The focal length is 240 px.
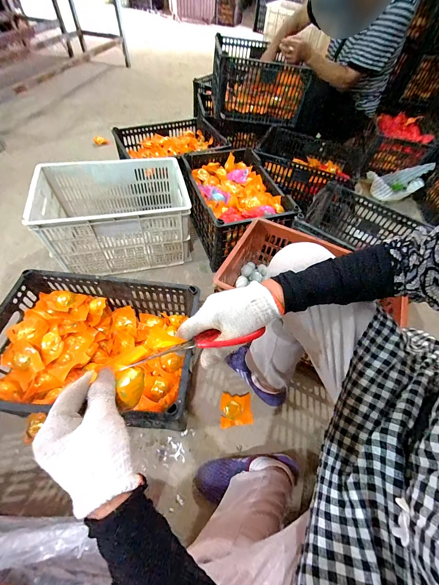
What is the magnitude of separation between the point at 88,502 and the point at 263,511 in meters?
0.321

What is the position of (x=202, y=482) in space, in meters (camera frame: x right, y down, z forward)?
(-0.039, 0.432, 0.546)

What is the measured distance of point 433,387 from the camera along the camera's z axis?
356mm

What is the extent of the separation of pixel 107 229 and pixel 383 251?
0.729m

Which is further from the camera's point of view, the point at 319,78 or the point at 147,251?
the point at 319,78

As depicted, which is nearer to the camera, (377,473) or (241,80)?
(377,473)

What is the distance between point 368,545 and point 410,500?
0.312 ft

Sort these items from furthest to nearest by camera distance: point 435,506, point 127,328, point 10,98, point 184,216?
point 10,98 > point 184,216 > point 127,328 > point 435,506

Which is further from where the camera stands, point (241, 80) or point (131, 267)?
point (241, 80)

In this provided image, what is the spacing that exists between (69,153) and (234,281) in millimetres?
1304

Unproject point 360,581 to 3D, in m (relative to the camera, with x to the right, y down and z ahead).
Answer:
(0.151, 0.309, 0.257)

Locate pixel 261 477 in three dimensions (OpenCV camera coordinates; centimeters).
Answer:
(8.4, 37.5, 48.5)

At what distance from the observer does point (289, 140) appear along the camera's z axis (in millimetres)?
1166

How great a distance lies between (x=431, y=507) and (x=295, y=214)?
29.58 inches

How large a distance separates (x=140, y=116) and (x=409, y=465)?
2.400 m

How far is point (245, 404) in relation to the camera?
0.659m

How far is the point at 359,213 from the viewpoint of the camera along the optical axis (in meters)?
0.917

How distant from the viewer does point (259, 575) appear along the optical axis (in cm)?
27.2

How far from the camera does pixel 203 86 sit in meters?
1.531

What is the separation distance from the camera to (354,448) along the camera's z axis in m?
0.344

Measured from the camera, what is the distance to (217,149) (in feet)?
3.414

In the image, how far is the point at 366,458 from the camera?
31.0cm

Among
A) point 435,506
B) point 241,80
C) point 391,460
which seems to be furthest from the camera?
point 241,80
